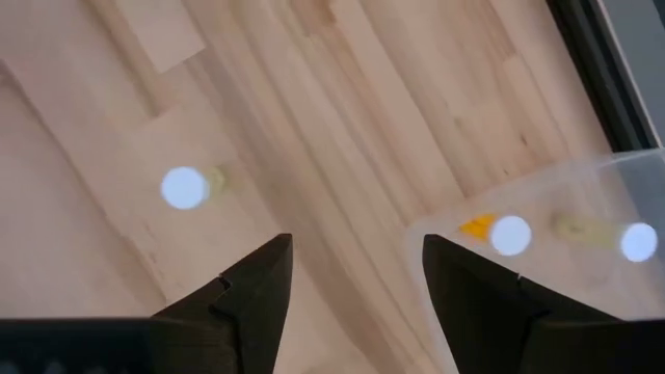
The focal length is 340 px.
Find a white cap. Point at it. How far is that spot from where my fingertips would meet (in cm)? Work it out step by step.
Where the fingertips would meet: pixel (364, 244), depth: about 10.9 cm
White cap: pixel (185, 186), depth: about 20.7 cm
Ahead = object depth - fingertip depth = 20.7 - 10.9 = 9.8 cm
Right of the fingertips: about -10.1 cm
Down from the fingertips: about -1.9 cm
Total distance = sqrt(ahead^2 + right^2 + down^2) = sqrt(9.8^2 + (-10.1)^2 + (-1.9)^2) = 14.2 cm
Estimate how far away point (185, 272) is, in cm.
27.4
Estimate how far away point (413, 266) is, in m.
0.286
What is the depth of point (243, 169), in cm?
26.8
